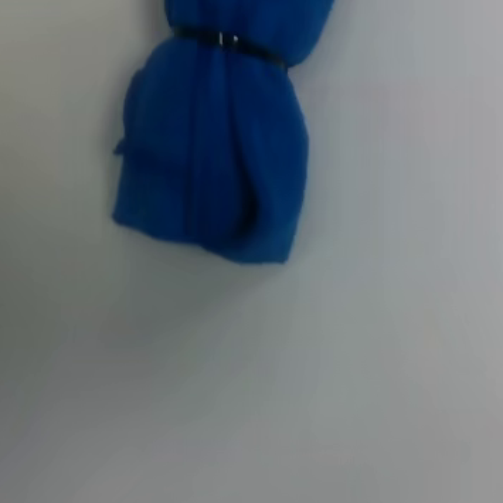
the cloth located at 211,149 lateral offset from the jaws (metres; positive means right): -0.013
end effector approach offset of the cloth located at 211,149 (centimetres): 18.1
